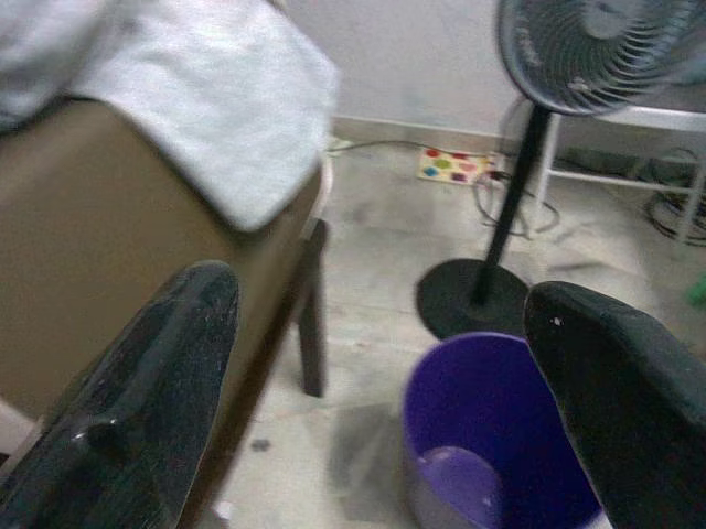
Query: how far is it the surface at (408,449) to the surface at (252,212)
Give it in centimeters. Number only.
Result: 38.8
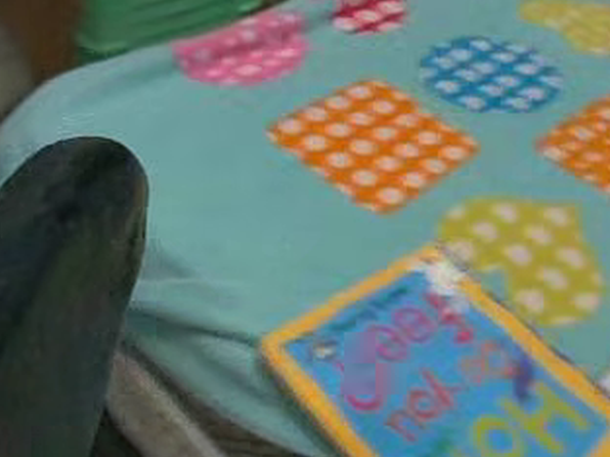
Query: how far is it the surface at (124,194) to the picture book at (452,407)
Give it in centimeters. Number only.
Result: 41.3
